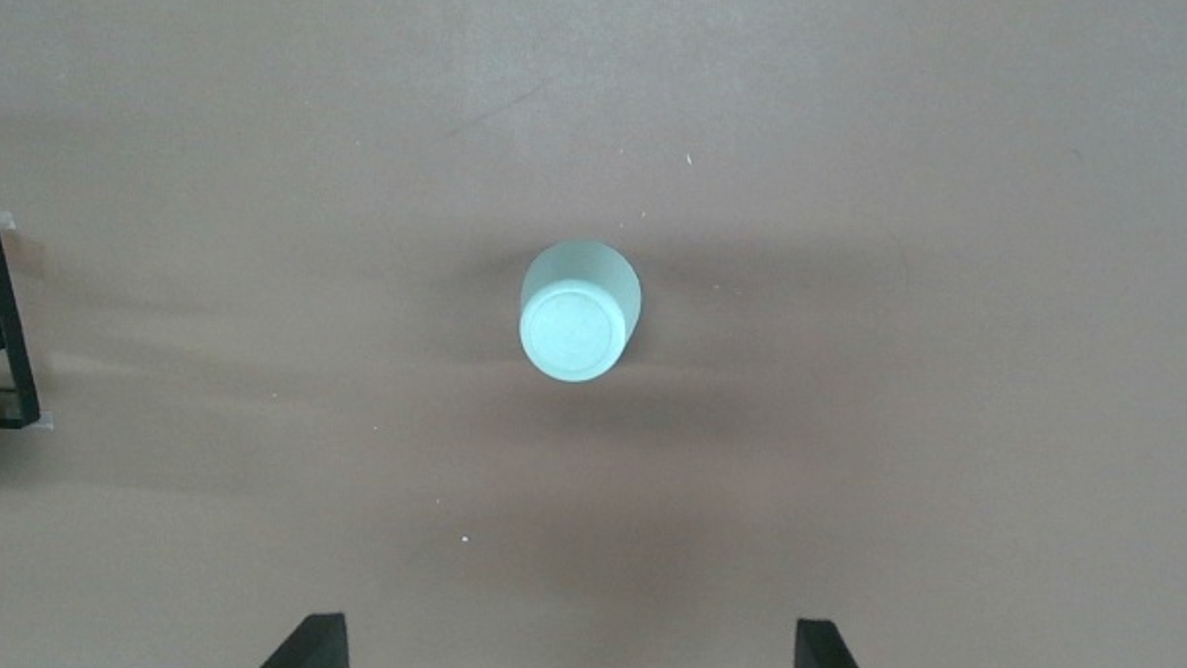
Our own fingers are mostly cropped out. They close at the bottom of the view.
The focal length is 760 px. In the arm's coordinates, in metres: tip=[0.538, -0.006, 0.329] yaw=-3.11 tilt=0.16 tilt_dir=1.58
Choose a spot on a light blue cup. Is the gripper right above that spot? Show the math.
Light blue cup: at (582, 290)
Where the gripper would land: (605, 348)
Error right in the image ≈ -0.011 m
Error up in the image ≈ 0.030 m
Image right, in the arm's axes = (cos(yaw), sin(yaw)) = (cos(-3.11), sin(-3.11)) = (-1.000, -0.032)
Image up, in the arm's axes = (-sin(yaw), cos(yaw)) = (0.032, -1.000)
Move = error right × image right + error up × image up = -0.011 × (-1.000, -0.032) + 0.030 × (0.032, -1.000) = (0.012, -0.030) m
Target = tip + move = (0.538, -0.006) + (0.012, -0.030) = (0.550, -0.036) m
Length of the move = √(0.012² + (-0.030)²) = 0.032 m
Lined up (within 0.02 m)? 0.032 ≥ 0.02, so no
